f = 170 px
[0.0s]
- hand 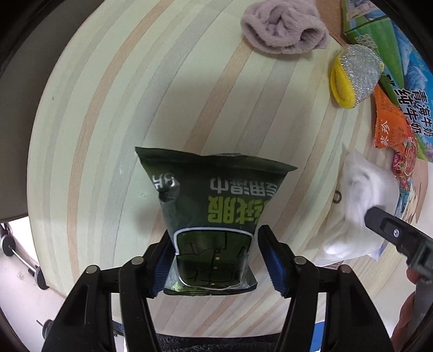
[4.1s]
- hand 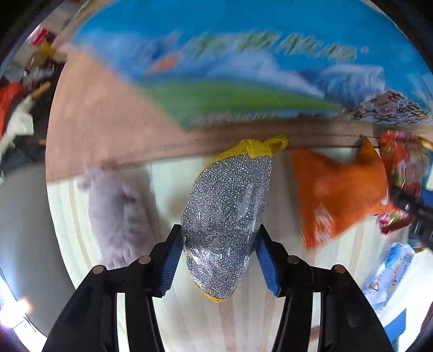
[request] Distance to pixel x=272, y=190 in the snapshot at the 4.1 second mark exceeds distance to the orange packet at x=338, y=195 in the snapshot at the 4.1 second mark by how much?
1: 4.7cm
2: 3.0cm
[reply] 2
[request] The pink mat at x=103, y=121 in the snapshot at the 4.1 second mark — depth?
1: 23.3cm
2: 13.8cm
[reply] 2
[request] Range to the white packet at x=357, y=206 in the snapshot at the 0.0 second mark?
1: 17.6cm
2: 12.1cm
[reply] 2
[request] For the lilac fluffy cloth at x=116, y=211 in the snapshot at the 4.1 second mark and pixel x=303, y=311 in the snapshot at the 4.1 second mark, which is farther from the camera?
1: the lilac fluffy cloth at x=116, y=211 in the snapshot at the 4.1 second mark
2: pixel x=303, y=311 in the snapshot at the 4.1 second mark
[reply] 1
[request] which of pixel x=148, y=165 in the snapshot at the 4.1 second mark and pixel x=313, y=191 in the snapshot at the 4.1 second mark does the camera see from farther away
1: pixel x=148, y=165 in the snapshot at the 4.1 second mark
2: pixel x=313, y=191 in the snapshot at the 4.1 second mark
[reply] 1
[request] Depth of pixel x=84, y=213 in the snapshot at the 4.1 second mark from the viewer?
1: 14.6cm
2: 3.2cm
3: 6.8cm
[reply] 1
